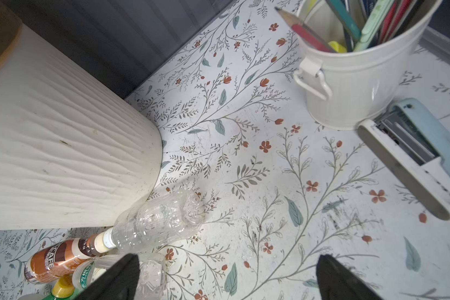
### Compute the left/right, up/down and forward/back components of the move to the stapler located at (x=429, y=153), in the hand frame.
right: 18.1 cm; up: 1.9 cm; forward: 8.4 cm

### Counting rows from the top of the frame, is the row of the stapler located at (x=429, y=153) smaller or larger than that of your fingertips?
smaller

